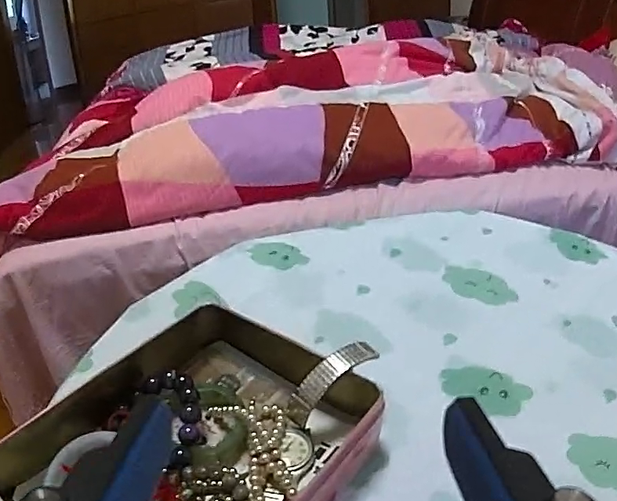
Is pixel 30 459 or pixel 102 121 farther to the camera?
pixel 102 121

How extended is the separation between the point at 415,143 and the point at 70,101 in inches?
161.60

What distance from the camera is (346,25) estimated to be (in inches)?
133.68

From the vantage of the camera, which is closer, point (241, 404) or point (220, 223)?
point (241, 404)

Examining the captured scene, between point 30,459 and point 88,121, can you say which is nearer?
point 30,459

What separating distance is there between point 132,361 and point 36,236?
674mm

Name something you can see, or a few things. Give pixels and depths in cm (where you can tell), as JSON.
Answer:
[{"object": "pink tin", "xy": [315, 499], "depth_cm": 21.8}, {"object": "metal watch band", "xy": [334, 368]}]

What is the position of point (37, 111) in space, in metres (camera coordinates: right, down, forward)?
(-2.397, -1.272, 3.668)

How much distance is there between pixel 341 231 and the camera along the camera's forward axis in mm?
494

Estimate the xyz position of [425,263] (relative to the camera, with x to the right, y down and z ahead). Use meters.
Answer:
(0.109, 0.012, 0.439)

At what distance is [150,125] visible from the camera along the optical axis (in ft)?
3.433

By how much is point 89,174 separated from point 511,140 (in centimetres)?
91.4

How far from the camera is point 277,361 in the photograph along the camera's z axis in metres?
0.322

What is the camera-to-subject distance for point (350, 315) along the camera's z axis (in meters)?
0.391

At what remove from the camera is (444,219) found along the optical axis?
1.646ft

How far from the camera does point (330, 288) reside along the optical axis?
1.376ft

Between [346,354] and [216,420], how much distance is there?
0.095 metres

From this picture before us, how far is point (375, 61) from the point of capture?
1210 mm
